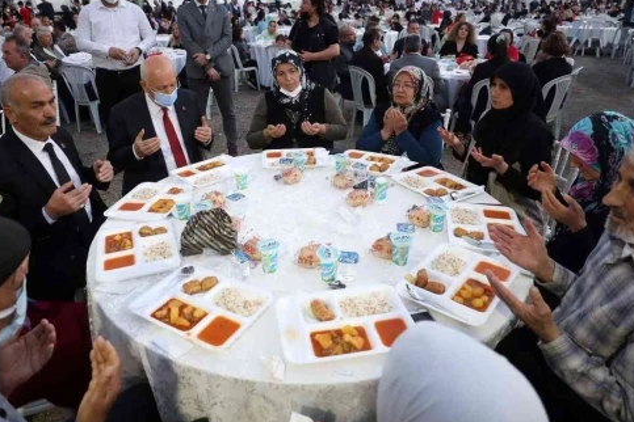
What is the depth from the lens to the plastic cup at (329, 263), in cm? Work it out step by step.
Edges: (328, 244), (326, 282)
Physical size across the line of sight ≈ 18.3 cm
Apparent size = √((328 - 326)² + (282 - 244)²) = 38 px
Focal length ≈ 410 px
Distance from the camera = focal length · physical size / apparent size = 410 · 18.3 / 38 = 197.4 cm
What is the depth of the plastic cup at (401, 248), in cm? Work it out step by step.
Edges: (401, 232), (401, 266)
Physical size across the line of sight ≈ 17.1 cm
Apparent size = 266 - 232 = 34 px
Distance from the camera = focal length · physical size / apparent size = 410 · 17.1 / 34 = 206.2 cm
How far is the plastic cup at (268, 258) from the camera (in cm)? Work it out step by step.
Edges: (269, 238), (269, 273)
Physical size across the line of sight ≈ 17.3 cm
Apparent size = 273 - 238 = 35 px
Distance from the camera = focal length · physical size / apparent size = 410 · 17.3 / 35 = 202.7 cm
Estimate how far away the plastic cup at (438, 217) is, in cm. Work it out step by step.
Edges: (436, 199), (439, 232)
Physical size across the line of sight ≈ 19.5 cm
Apparent size = √((439 - 436)² + (232 - 199)²) = 33 px
Distance from the camera = focal length · physical size / apparent size = 410 · 19.5 / 33 = 242.3 cm
